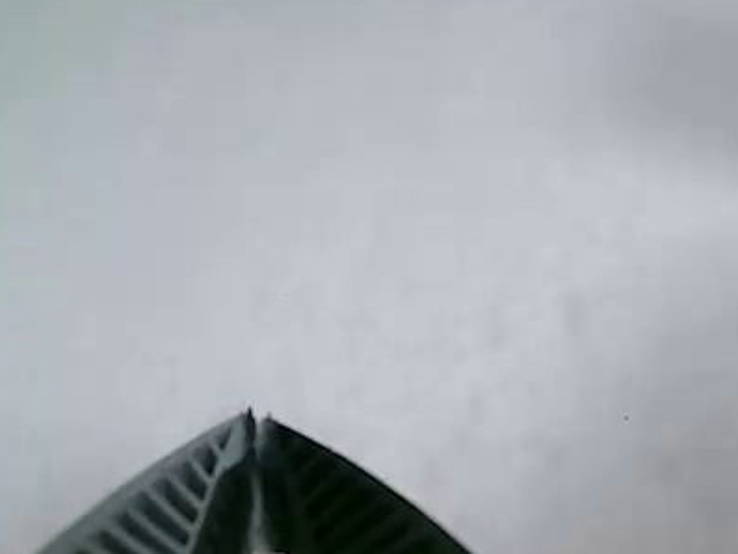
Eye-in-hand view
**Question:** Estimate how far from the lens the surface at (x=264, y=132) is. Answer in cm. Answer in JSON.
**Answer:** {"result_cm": 33.3}

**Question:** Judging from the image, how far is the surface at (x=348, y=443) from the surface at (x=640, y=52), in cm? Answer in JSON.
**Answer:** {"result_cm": 19.3}

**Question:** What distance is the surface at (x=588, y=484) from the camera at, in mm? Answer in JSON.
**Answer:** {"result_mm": 215}

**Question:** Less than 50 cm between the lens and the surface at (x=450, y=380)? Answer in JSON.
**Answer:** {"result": true}

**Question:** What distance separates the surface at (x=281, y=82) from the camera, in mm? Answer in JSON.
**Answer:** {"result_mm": 354}

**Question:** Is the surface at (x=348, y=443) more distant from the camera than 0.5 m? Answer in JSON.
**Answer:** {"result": false}

